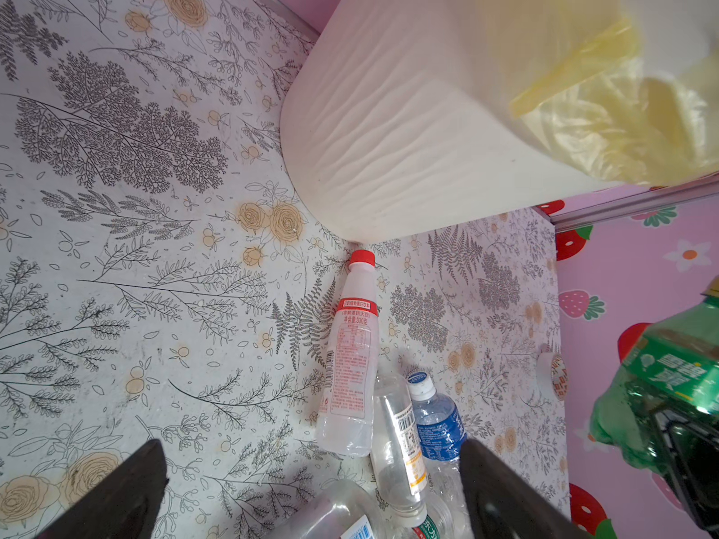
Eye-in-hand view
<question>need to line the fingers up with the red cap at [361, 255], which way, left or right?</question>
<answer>right</answer>
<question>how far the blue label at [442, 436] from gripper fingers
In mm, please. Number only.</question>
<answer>322</answer>
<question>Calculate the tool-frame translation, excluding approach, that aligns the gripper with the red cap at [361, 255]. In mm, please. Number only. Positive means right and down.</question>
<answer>[59, 46]</answer>
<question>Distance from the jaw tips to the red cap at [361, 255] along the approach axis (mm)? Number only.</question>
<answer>273</answer>
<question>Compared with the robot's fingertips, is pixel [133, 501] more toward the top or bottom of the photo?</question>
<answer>bottom</answer>
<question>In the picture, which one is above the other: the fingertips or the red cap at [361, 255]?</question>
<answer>the red cap at [361, 255]</answer>
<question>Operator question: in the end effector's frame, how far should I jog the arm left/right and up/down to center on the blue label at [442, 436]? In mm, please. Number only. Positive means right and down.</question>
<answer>[153, 221]</answer>
